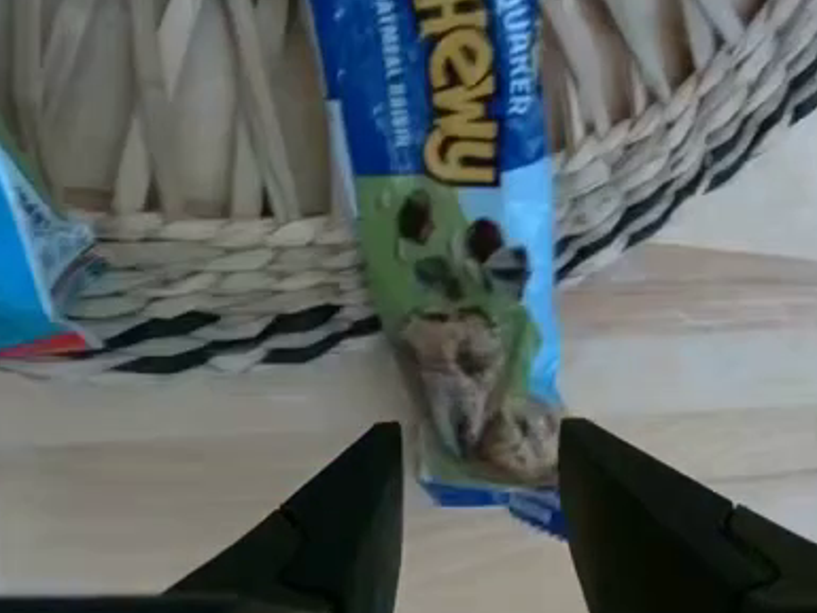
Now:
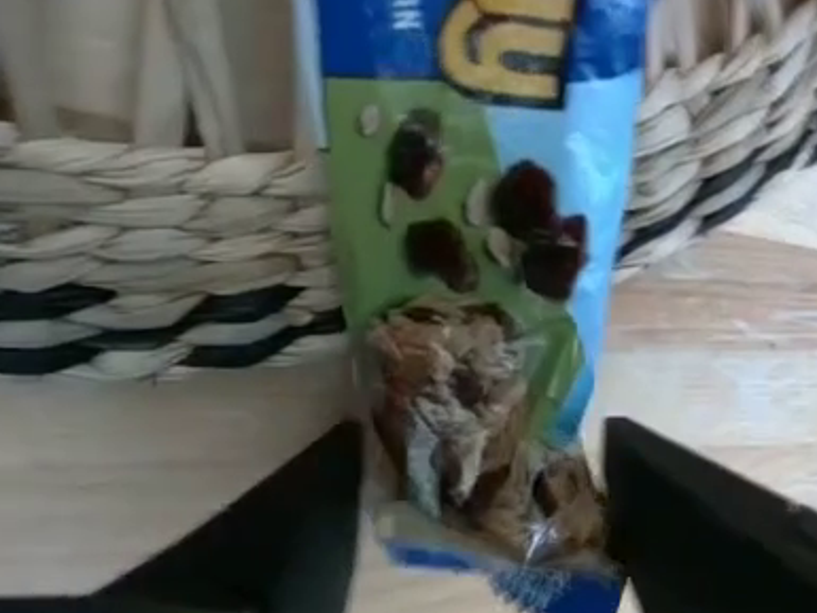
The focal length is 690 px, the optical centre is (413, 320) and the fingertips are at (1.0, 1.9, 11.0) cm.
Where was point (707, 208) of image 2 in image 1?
[633, 229]
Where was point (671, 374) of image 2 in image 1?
[626, 355]
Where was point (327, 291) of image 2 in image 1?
[361, 306]
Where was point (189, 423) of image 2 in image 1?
[270, 401]
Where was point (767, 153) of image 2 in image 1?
[674, 185]
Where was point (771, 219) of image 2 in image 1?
[690, 231]
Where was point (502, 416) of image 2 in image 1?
[492, 379]
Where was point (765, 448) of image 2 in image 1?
[715, 414]
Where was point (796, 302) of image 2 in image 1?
[723, 294]
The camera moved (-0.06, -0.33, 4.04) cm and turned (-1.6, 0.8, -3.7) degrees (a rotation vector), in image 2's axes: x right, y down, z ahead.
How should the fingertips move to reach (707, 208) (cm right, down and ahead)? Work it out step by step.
In image 1: (633, 229)
Lens distortion: small
Without the rotation = (633, 229) rotated by (1.6, -0.8, 3.7) degrees = (629, 224)
Parallax in x = 629 - 707 = -78 px
Pixels from centre = 629 - 413 = 216 px
Depth = (focal length * move right - pixels from centre * move ahead) / parallax = (690 * (-0.06) - 216 * 4.04) / (-78) = (-41.4 - 872.64) / (-78) = -914.04 / (-78) = 11.7 cm
Right of the camera = (x - centre x) * depth / focal length = (707 - 413) * 11.7 / 690 = 5.0 cm
Down from the camera = (y - centre y) * depth / focal length = (208 - 320) * 11.7 / 690 = -1.9 cm
From the fingertips = (right, down, depth) - fingertips = (5.0, -1.9, 11.7) - (1.0, 1.9, 11.0) = (4.0, -3.8, 0.7) cm
If I closed now, would that point be between the fingertips? no
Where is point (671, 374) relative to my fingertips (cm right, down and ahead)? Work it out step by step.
In image 1: (626, 355)
Lens distortion: small
Without the rotation = (626, 355) rotated by (1.6, -0.8, 3.7) degrees = (613, 349)
Parallax in x = 613 - 671 = -58 px
Pixels from centre = 613 - 413 = 200 px
Depth = (focal length * move right - pixels from centre * move ahead) / parallax = (690 * (-0.06) - 200 * 4.04) / (-58) = (-41.4 - 808) / (-58) = -849.4 / (-58) = 14.6 cm
Right of the camera = (x - centre x) * depth / focal length = (671 - 413) * 14.6 / 690 = 5.5 cm
Down from the camera = (y - centre y) * depth / focal length = (374 - 320) * 14.6 / 690 = 1.1 cm
From the fingertips = (right, down, depth) - fingertips = (5.5, 1.1, 14.6) - (1.0, 1.9, 11.0) = (4.5, -0.8, 3.6) cm
If I closed now, would that point be between the fingertips? no
